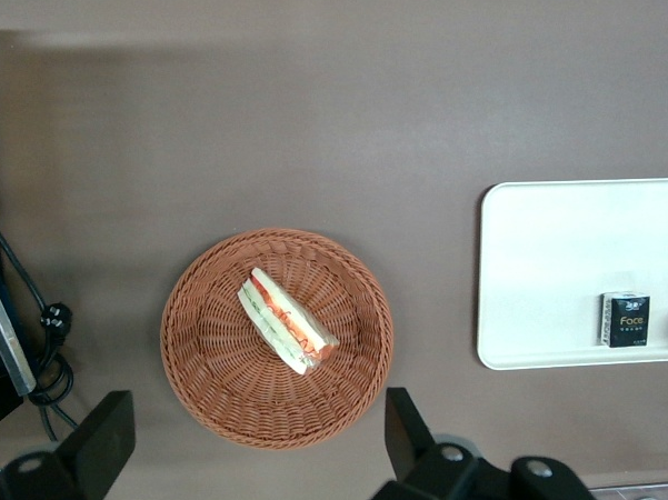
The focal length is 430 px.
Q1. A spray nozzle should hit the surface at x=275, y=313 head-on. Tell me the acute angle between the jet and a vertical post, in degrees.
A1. 42°

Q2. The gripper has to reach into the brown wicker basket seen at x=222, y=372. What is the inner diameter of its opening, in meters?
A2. 0.275 meters

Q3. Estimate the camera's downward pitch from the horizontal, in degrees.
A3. 80°

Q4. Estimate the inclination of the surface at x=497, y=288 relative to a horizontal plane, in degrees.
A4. 0°

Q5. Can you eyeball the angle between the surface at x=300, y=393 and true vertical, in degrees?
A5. 84°

